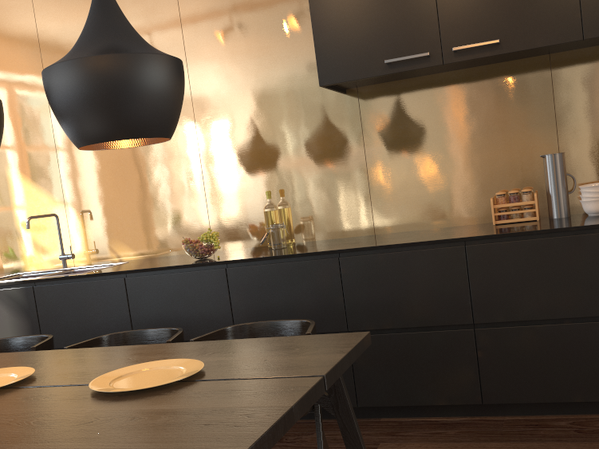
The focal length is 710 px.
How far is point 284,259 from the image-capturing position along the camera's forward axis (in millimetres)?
3653

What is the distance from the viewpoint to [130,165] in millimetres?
4695

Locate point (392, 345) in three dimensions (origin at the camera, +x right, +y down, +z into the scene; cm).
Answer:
(46, 60, 348)

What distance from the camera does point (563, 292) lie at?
318cm

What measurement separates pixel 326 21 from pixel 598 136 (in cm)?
156

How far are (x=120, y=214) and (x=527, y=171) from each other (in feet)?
8.61

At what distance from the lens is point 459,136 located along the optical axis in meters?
3.97

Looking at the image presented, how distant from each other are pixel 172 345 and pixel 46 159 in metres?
2.69

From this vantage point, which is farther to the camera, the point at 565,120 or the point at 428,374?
the point at 565,120

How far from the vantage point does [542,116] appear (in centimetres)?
381

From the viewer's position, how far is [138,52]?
78.2 inches

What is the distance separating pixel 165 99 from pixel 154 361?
898 millimetres

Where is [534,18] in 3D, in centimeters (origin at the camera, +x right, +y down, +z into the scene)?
(111, -97, 334)

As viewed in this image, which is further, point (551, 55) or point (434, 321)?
point (551, 55)

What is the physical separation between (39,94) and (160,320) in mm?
1987

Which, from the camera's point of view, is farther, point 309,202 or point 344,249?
point 309,202

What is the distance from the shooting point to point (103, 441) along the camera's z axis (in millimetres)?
1664

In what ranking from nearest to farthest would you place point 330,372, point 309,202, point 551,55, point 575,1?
point 330,372
point 575,1
point 551,55
point 309,202

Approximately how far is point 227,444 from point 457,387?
6.89ft

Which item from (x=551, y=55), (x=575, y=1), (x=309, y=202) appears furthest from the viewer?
(x=309, y=202)

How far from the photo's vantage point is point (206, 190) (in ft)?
14.8

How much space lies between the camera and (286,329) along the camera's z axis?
297cm

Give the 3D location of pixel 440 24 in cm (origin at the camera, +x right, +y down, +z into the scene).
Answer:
(70, -98, 349)
